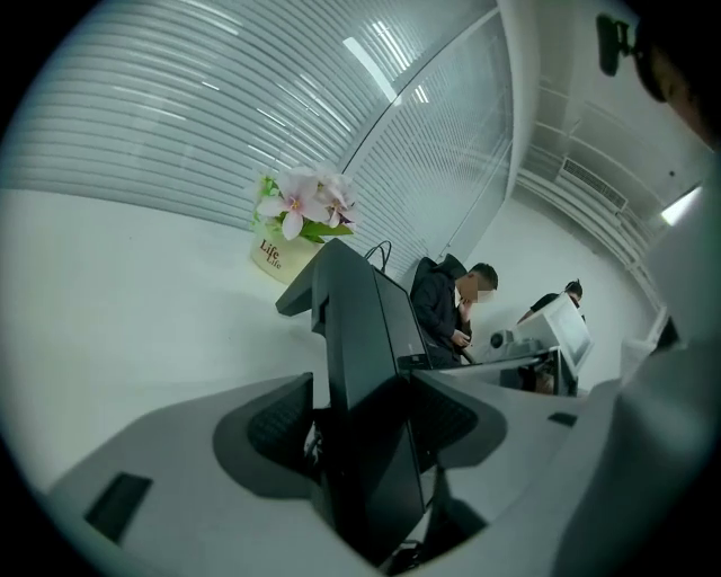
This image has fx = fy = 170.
How much distance separates the camera from the spot at (264, 286)?
[A] 1.71 meters
[B] 0.87 meters
[C] 0.44 meters
[D] 0.22 meters
[D]
I need to know: is the spot at (347, 156) over 0.83 meters from the camera?
[A] No
[B] Yes
[A]
Can you tell how far the spot at (486, 236) is from the camera?
[A] 3.74 meters
[B] 1.87 meters
[B]
what depth is the spot at (433, 186) at
[A] 0.42 meters
[B] 0.69 meters
[B]
